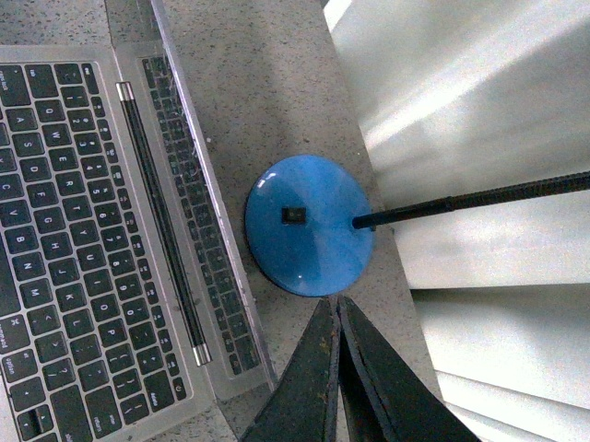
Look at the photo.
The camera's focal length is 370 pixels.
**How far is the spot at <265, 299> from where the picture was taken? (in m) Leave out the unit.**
0.33

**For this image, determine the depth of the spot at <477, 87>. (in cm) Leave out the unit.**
29

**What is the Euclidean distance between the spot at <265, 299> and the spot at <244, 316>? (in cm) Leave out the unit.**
23

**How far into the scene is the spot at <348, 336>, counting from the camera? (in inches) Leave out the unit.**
3

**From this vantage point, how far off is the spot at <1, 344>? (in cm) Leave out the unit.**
24

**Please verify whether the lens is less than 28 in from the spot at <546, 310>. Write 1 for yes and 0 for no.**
1

